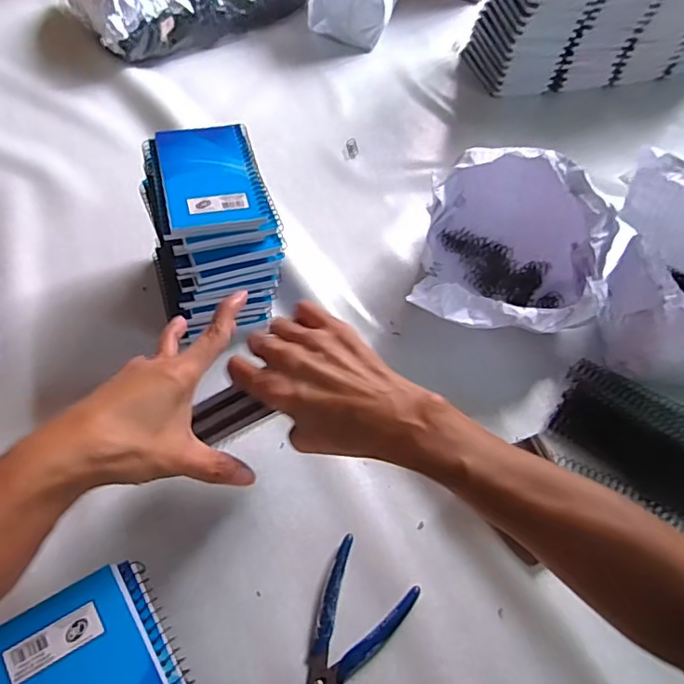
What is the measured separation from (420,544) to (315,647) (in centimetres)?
11.9

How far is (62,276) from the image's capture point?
572 millimetres

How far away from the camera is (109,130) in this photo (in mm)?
716

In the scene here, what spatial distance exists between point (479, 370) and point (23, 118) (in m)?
0.674

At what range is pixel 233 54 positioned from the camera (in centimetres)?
88.6

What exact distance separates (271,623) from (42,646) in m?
0.173

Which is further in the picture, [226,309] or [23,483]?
[226,309]

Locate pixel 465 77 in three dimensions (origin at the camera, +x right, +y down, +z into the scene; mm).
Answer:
(192, -418, 920)

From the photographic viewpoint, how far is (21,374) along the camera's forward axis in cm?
48.4

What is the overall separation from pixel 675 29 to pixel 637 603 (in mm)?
924

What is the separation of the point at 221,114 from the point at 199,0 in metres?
0.195

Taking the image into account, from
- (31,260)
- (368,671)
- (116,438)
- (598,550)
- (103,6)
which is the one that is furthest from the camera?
(103,6)

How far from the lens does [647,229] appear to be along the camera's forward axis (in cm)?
62.0

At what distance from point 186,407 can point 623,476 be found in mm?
414

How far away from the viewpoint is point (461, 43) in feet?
3.199

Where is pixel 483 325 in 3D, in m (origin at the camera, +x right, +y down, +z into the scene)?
(0.132, -0.014, 0.536)

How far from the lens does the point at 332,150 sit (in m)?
0.767

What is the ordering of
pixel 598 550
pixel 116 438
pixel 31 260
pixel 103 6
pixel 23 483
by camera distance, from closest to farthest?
1. pixel 23 483
2. pixel 116 438
3. pixel 598 550
4. pixel 31 260
5. pixel 103 6

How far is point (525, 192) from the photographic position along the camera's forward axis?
0.649 m

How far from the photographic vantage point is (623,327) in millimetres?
568

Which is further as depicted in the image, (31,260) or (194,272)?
(31,260)

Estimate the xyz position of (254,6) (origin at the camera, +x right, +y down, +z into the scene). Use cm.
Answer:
(-14.4, -53.4, 89.5)

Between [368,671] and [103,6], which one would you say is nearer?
[368,671]
